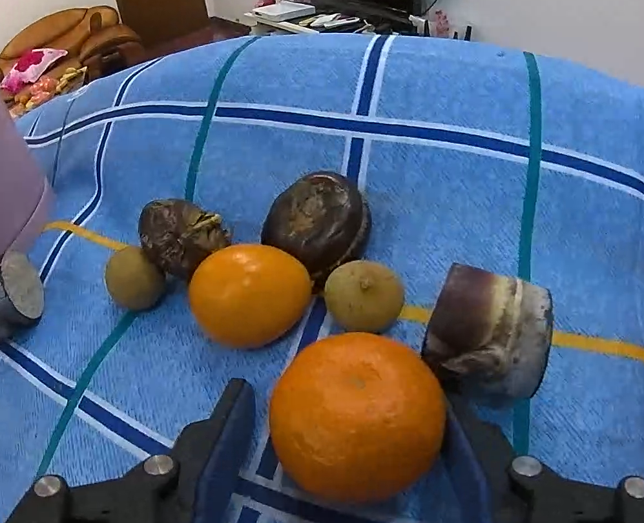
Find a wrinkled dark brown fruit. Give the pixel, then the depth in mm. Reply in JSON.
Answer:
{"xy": [183, 235], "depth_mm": 145}

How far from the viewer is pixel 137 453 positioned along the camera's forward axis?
0.368 feet

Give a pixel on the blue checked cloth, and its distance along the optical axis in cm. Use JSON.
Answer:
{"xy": [464, 112], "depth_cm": 16.0}

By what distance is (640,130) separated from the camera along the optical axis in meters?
0.135

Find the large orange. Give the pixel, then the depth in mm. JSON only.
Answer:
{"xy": [358, 416], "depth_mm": 86}

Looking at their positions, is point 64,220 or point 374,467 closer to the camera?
point 374,467

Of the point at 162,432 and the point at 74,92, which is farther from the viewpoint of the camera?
the point at 74,92

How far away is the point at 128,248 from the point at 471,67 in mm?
173

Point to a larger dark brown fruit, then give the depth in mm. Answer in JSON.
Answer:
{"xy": [317, 222], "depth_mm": 143}

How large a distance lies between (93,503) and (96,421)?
68 mm

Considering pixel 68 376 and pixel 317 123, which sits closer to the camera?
pixel 68 376

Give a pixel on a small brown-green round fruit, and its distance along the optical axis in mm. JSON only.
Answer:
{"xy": [135, 279], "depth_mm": 146}

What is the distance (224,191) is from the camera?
7.14 inches

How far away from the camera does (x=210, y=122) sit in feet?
0.618

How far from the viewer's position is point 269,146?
17.9 cm

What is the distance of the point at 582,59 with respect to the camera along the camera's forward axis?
0.926 m

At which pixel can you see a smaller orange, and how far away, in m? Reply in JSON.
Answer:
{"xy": [249, 293], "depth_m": 0.126}

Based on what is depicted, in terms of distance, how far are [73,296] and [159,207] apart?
0.067m

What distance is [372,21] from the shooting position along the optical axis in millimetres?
1440

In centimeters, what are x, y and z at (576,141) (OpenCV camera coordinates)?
(11.2, -5.5, 14.4)

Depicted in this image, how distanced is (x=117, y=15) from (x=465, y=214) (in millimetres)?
3907

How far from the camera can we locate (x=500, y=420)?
0.366 ft

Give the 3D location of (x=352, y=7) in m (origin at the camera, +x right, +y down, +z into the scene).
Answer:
(0.125, -1.159, 1.535)
